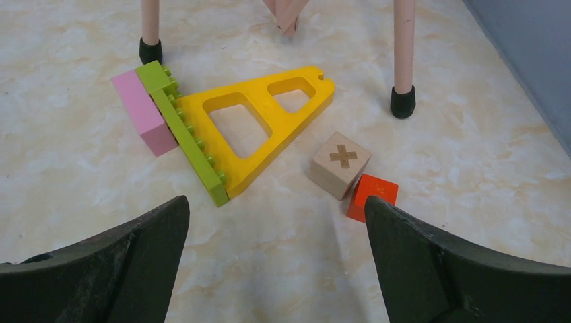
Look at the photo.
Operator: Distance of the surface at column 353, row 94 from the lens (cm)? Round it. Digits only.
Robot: 26
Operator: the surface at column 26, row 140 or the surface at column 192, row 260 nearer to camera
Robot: surface at column 192, row 260
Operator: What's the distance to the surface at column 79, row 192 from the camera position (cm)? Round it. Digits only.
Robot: 21
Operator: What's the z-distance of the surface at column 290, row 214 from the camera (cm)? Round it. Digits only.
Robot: 21
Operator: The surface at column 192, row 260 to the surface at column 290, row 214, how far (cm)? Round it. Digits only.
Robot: 7
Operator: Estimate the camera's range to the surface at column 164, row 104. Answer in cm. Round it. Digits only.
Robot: 21
